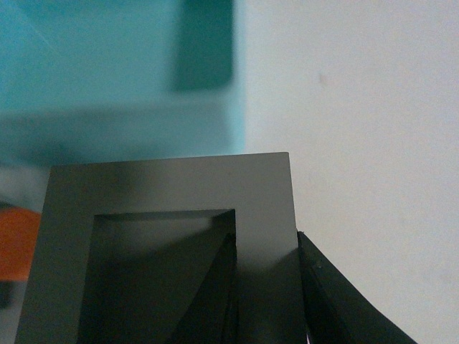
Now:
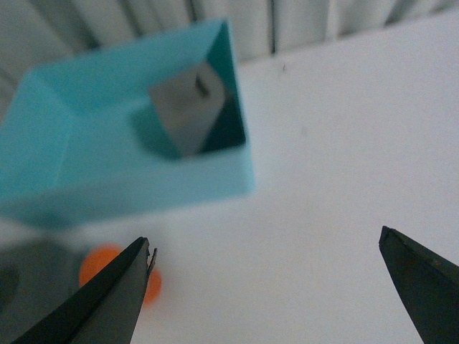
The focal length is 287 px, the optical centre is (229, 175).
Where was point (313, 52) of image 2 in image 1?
out of view
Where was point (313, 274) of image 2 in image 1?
[304, 218]
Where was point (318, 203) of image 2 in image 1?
[329, 122]
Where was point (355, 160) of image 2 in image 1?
[395, 67]
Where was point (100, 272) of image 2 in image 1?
on the gripper
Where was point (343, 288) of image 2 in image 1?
[342, 242]
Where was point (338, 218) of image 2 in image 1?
[354, 147]
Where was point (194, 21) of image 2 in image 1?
out of view
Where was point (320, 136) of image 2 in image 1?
[352, 26]
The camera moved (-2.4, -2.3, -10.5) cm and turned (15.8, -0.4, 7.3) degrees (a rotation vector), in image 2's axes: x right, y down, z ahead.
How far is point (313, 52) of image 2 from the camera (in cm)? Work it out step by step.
Match in image 1: out of view, so can't triangulate
Depth ≈ 49.5 cm
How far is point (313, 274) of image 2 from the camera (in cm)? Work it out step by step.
Match in image 1: (304, 218)
Lens distortion: small
Without the rotation = (304, 218) rotated by (-15.8, 0.4, -7.3) degrees = (323, 293)
Shift in y = 293 - 274 = 19 px
Pixels from centre = 293 - 175 = 118 px
Depth = (focal length × move down - pixels from centre × move ahead) / shift = (287 × (-2.3) - 118 × (-10.5)) / 19 = (-660.1 - (-1239)) / 19 = 578.9 / 19 = 30.5 cm
